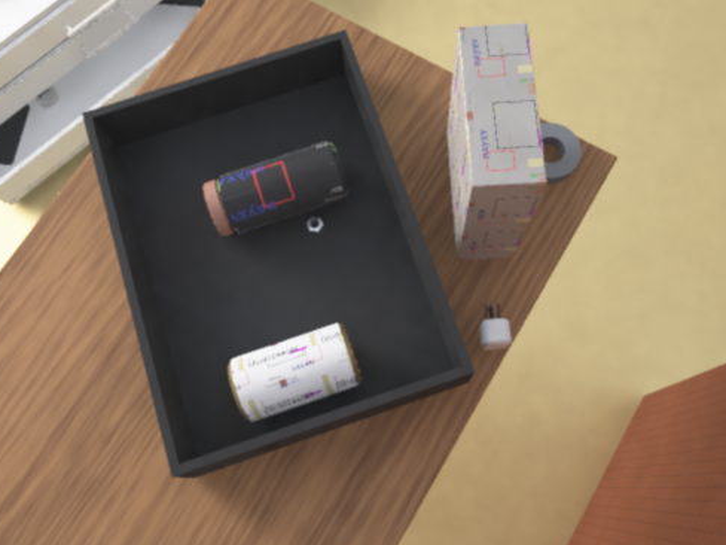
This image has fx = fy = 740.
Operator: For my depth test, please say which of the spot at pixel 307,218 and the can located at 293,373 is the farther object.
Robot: The spot at pixel 307,218.
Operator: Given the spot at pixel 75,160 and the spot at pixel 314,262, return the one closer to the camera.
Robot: The spot at pixel 314,262.
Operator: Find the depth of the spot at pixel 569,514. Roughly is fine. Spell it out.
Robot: One hundred fifty-nine centimetres.
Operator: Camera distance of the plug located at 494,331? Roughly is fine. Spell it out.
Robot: Seventy-five centimetres.
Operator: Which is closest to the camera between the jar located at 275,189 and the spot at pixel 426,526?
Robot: The jar located at 275,189.
